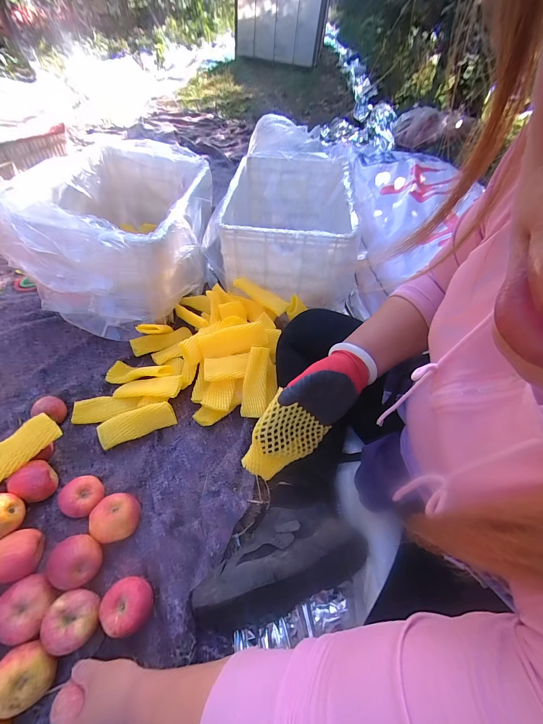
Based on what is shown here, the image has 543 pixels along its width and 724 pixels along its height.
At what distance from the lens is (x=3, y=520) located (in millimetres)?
466

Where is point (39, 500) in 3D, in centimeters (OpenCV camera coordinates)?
(-41.8, 25.0, 52.9)

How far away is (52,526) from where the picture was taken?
0.518m

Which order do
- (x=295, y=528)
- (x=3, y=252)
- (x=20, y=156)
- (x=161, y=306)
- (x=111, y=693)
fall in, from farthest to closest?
(x=20, y=156), (x=161, y=306), (x=3, y=252), (x=295, y=528), (x=111, y=693)

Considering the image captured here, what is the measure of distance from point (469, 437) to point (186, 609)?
0.488 m

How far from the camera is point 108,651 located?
44.0 centimetres

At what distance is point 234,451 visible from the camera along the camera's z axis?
2.028 ft

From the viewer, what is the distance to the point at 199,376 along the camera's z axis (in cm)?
67.0

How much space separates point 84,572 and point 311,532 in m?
0.363

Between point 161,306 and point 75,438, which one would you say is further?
point 161,306

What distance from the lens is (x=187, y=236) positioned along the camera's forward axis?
0.705m

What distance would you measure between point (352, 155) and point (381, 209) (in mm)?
474

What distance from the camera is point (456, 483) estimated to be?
230 millimetres

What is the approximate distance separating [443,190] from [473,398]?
1149 millimetres

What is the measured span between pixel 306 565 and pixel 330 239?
66.4cm

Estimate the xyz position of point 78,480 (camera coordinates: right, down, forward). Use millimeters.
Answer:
(-348, 214, 531)

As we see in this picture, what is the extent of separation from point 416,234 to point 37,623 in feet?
3.976

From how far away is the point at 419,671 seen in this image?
0.190m

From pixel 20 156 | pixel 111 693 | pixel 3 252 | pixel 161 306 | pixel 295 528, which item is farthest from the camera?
pixel 20 156

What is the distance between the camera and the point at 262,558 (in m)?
0.458

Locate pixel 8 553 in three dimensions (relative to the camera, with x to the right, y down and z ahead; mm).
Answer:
(-402, 293, 449)

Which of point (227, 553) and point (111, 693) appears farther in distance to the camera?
point (227, 553)

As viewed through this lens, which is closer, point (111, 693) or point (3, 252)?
point (111, 693)
